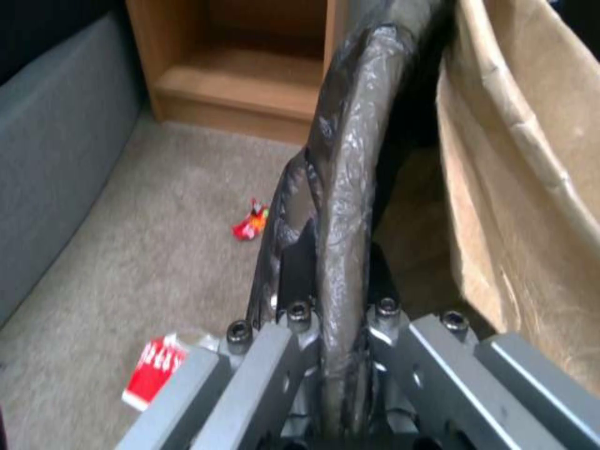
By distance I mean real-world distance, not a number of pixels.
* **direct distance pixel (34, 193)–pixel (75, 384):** 20.9 centimetres
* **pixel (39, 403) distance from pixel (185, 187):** 32.1 centimetres
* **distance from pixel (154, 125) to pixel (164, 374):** 46.9 centimetres
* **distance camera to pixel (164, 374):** 38.0 centimetres
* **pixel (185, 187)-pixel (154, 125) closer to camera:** pixel (185, 187)
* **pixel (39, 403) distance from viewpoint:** 35.8 centimetres
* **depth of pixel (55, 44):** 46.9 centimetres
